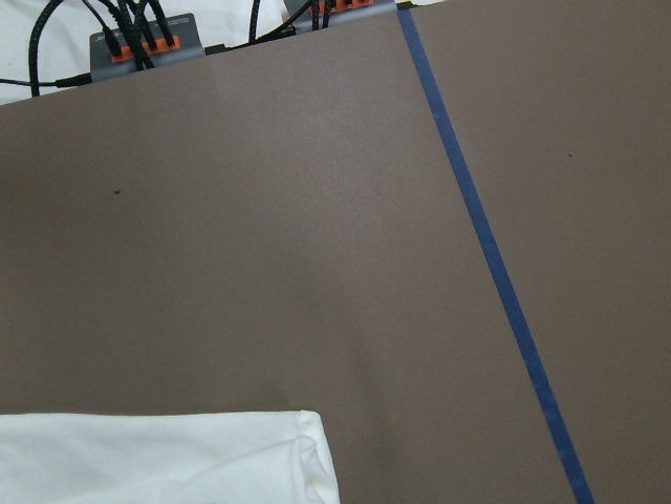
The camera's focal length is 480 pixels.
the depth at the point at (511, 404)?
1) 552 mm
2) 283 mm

2

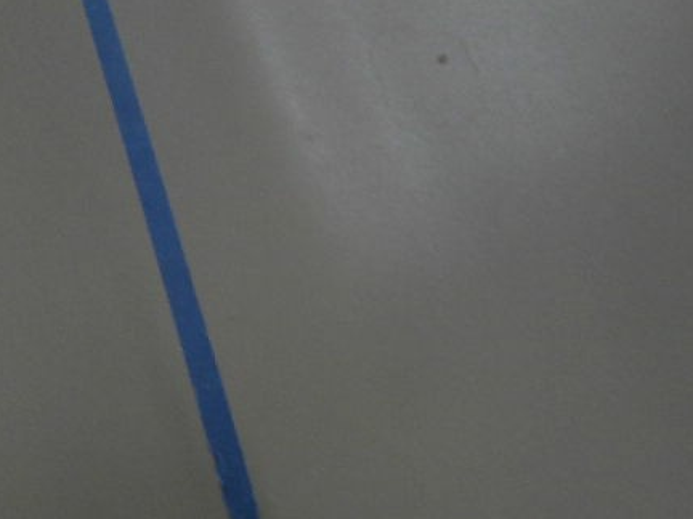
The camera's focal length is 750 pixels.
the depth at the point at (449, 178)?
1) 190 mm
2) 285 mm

2

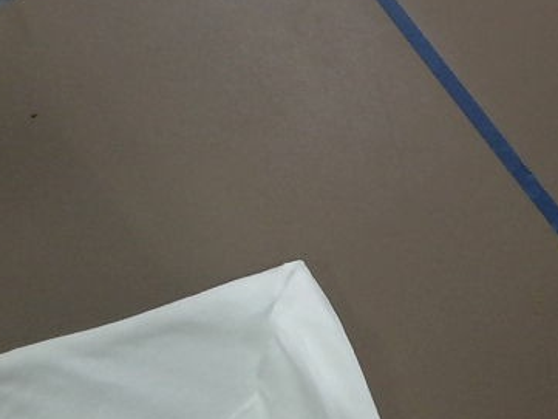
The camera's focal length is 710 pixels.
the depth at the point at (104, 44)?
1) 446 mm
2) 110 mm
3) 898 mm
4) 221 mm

1

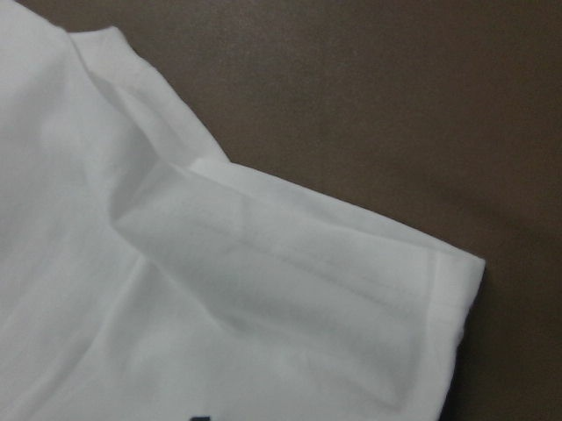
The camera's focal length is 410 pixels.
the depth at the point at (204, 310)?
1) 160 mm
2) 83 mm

1

